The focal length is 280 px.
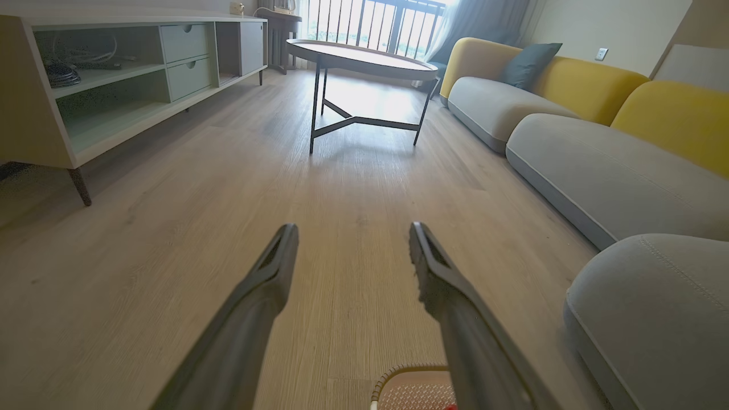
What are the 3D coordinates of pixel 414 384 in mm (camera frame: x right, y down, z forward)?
(86, 306, 448)

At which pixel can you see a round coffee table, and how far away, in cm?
(364, 59), 126.0 cm

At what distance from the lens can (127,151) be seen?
3.807 feet

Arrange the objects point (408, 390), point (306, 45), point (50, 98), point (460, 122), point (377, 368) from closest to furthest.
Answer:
point (408, 390) → point (377, 368) → point (50, 98) → point (306, 45) → point (460, 122)

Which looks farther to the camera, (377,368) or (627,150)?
(627,150)

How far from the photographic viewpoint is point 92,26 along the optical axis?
0.750 meters

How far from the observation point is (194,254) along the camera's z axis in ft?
2.499

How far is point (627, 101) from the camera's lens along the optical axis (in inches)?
58.64

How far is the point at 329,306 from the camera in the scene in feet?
2.258

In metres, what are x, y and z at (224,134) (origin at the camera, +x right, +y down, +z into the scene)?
(-0.711, -0.320, 1.434)

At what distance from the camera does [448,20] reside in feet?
10.032

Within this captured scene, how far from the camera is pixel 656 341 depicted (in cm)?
45.7

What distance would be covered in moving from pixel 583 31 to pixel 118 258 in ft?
10.674

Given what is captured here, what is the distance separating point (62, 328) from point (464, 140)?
81.07 inches

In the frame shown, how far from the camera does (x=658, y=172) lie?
2.967 feet

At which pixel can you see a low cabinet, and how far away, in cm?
[114, 80], 87.1 cm

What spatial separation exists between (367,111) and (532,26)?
7.149 ft

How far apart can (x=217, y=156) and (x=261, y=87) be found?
1315mm

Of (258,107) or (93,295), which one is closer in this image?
(93,295)
